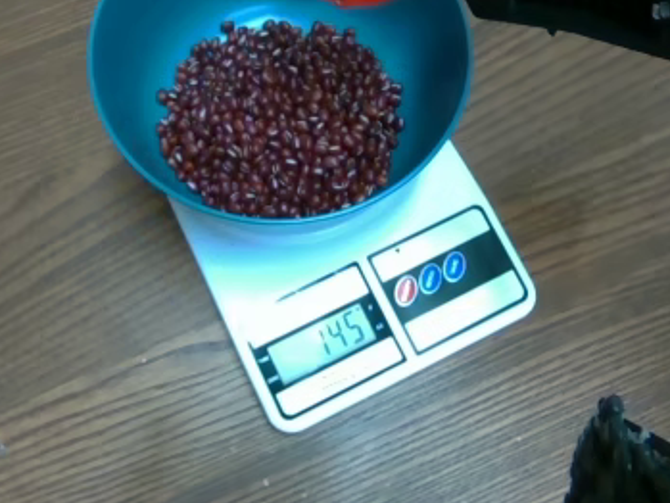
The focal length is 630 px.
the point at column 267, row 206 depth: 291mm
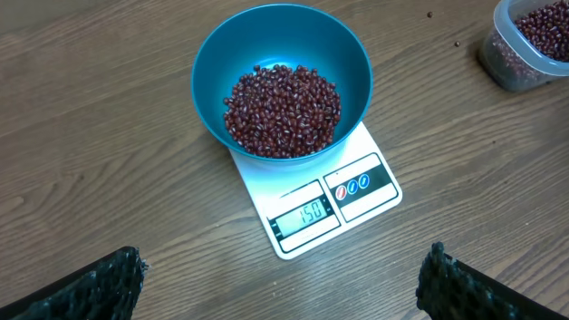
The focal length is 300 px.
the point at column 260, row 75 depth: 340mm
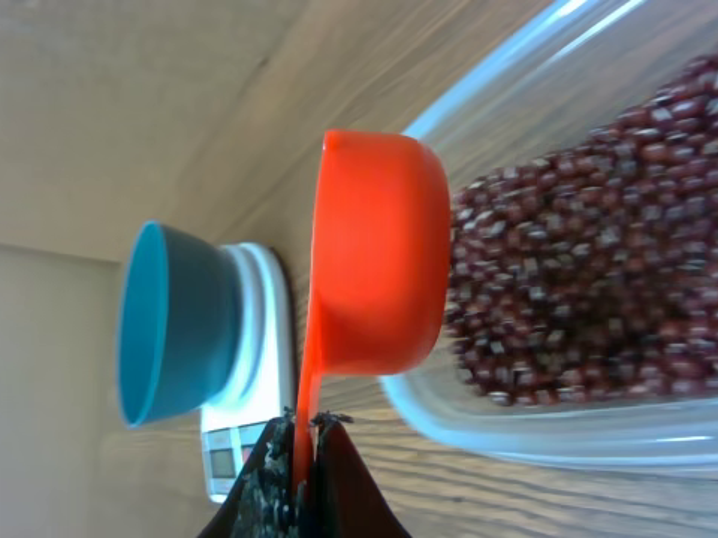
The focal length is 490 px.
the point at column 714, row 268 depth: 141mm
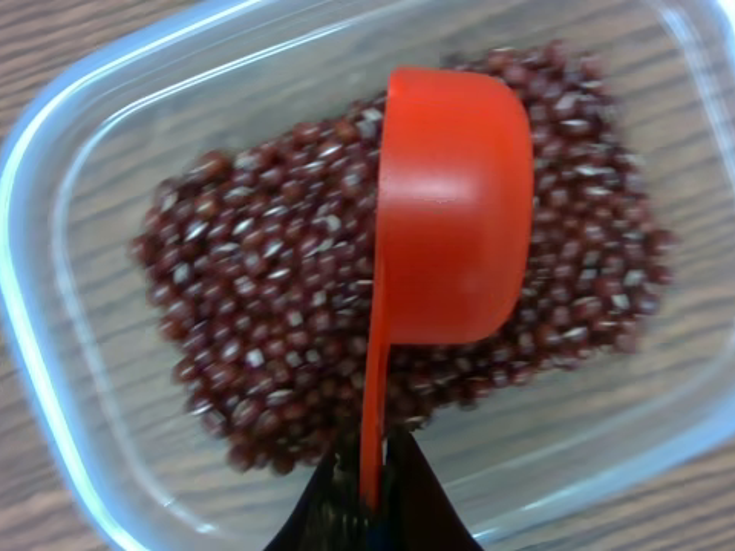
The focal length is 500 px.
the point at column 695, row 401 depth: 170mm
